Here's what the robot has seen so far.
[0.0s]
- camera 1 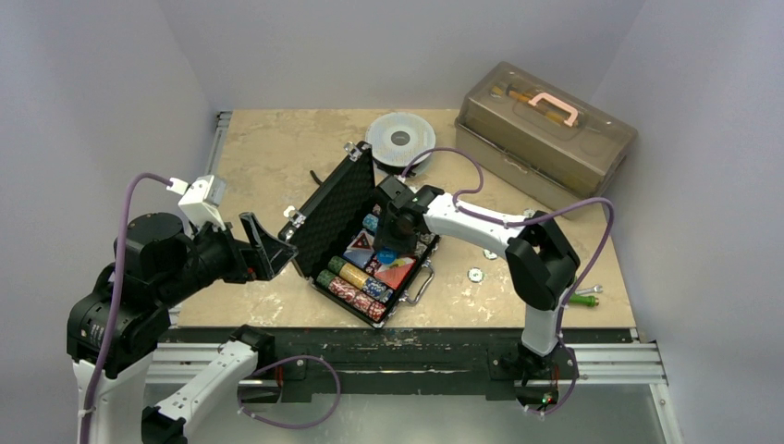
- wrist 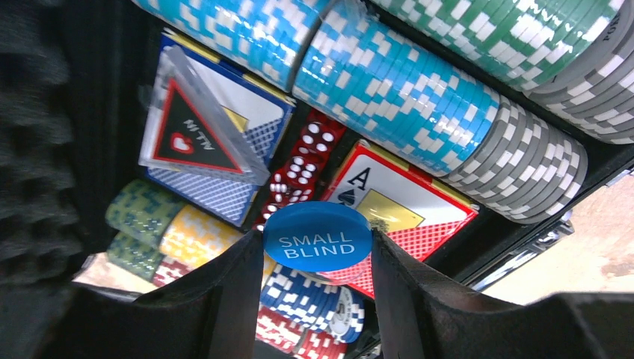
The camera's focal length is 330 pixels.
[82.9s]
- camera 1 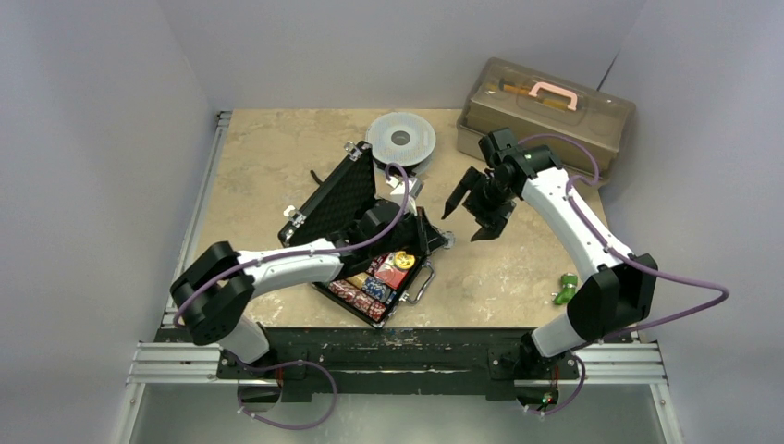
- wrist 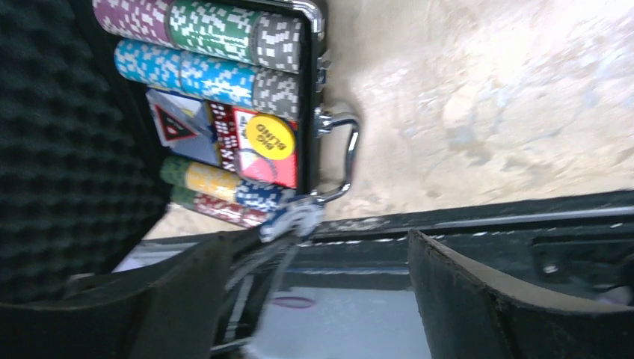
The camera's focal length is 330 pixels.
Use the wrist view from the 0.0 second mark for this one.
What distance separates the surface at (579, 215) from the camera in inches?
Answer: roughly 6.6 inches
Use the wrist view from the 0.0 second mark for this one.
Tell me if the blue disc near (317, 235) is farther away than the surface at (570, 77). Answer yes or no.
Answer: yes
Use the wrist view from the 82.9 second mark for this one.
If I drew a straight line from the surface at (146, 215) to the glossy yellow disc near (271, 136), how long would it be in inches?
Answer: roughly 9.5 inches
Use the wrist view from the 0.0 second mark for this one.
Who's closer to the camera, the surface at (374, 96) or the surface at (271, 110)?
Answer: the surface at (374, 96)
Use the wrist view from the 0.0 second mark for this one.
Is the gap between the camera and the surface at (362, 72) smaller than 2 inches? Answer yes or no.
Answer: no
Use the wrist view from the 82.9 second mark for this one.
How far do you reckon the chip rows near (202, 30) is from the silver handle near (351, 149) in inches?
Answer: roughly 6.5 inches
